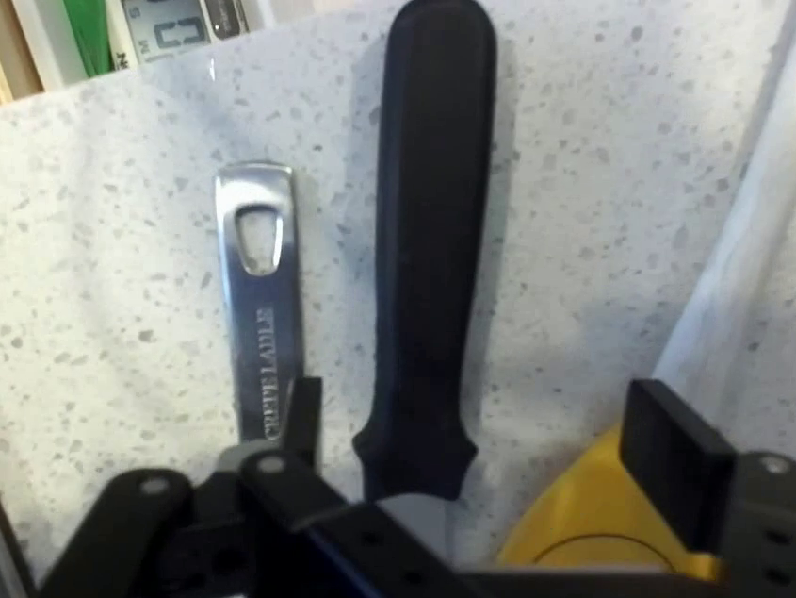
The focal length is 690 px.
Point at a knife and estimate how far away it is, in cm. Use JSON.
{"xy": [412, 444], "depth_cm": 18.9}
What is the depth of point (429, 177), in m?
0.179
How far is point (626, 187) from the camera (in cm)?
19.9
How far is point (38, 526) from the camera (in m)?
0.188
